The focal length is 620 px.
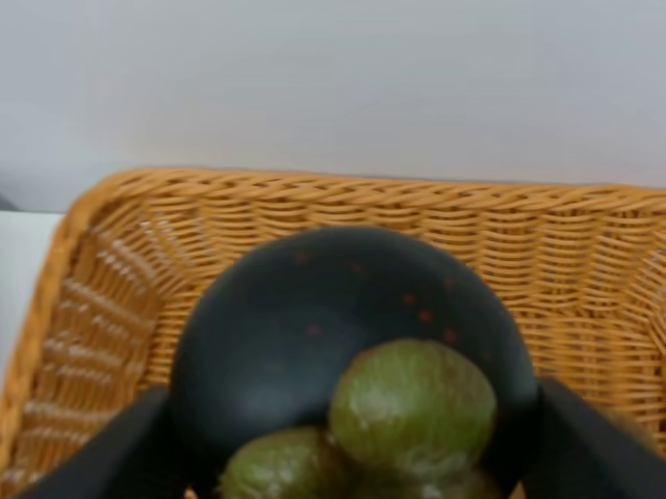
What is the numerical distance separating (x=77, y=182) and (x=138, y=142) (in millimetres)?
69

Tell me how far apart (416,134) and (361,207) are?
0.040 meters

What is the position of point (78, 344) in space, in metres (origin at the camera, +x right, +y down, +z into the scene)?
(-0.108, 0.038, 0.270)

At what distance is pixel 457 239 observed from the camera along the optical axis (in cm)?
28.8

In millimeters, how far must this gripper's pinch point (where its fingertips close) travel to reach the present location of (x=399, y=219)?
170

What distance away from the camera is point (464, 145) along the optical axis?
0.266 m

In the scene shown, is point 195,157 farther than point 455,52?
Yes

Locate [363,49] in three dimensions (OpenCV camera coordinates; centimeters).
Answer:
(1.1, -7.4, 22.7)

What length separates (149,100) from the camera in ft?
0.902

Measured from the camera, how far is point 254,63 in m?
0.243

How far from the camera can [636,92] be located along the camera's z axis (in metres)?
0.222

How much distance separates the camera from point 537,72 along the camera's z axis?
0.223 m

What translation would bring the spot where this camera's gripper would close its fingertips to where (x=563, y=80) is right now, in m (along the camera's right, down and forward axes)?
(0.078, -0.093, 0.105)

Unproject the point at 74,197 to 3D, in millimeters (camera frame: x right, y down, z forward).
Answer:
(-150, -34, 368)

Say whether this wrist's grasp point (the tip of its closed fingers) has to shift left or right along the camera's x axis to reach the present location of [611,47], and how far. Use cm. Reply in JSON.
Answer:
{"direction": "right", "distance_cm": 8.7}

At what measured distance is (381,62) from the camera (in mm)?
231

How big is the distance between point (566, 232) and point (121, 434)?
227 millimetres

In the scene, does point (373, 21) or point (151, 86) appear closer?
point (373, 21)

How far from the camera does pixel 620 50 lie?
8.19 inches

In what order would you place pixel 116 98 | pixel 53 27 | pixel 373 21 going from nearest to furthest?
pixel 373 21
pixel 53 27
pixel 116 98

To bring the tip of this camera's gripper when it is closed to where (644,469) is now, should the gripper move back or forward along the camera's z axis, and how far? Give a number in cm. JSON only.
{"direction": "back", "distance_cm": 2.7}

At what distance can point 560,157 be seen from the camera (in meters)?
0.264

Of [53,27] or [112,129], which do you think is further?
[112,129]

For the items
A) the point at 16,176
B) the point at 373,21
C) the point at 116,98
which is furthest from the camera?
the point at 16,176

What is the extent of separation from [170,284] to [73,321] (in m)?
0.060

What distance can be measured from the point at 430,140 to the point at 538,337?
0.110 meters

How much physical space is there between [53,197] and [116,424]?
0.987ft
